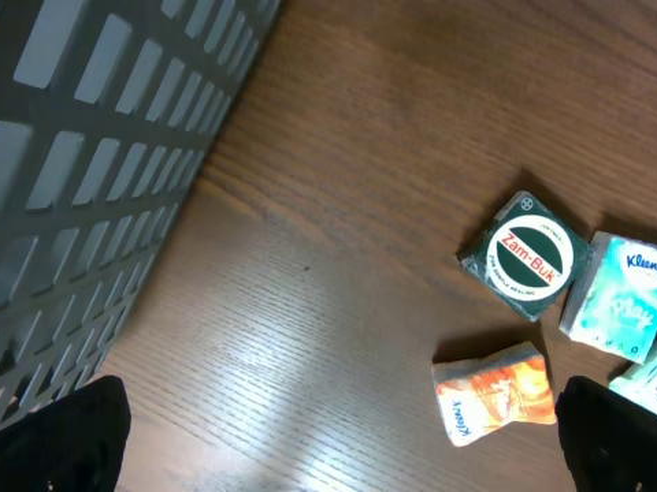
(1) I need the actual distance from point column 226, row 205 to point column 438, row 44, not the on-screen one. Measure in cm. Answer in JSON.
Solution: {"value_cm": 18.6}
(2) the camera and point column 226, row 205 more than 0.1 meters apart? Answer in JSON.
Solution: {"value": true}
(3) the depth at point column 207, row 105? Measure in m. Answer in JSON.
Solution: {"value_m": 0.247}
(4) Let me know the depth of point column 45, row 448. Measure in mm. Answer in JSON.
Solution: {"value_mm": 75}
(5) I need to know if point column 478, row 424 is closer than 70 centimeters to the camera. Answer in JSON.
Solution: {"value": true}
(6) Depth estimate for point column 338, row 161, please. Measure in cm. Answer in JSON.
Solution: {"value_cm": 31.5}
